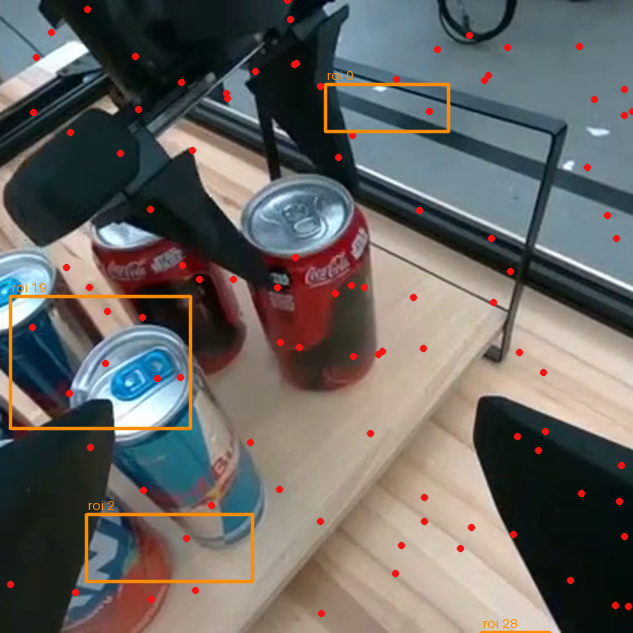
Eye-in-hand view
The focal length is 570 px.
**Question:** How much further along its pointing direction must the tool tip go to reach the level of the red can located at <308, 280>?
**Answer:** 16.1 cm

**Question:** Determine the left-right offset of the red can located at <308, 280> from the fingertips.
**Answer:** 1.9 cm right

